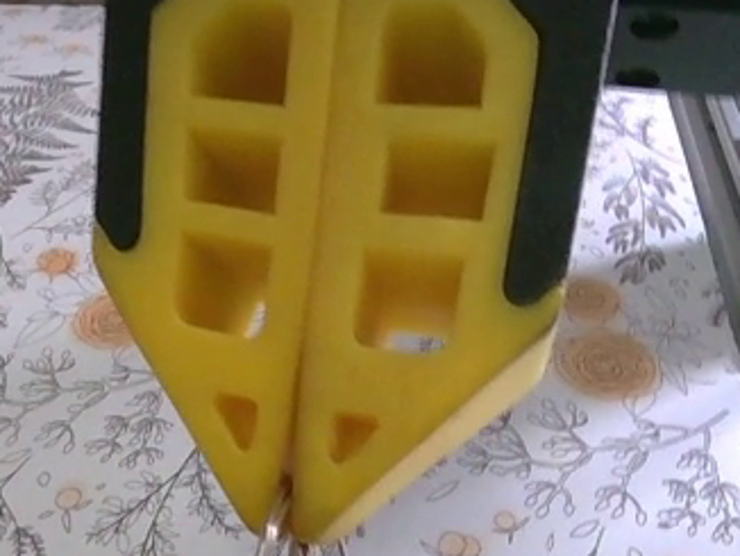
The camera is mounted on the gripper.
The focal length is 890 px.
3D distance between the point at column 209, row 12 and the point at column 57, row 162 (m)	0.42
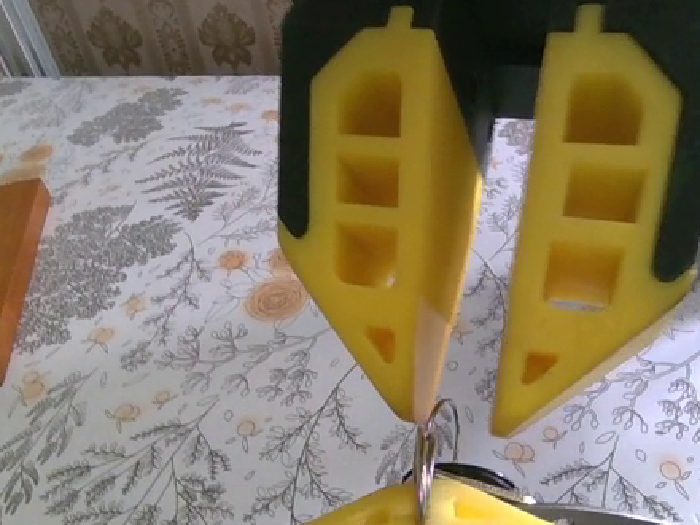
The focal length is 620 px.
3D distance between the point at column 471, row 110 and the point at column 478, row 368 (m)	0.22
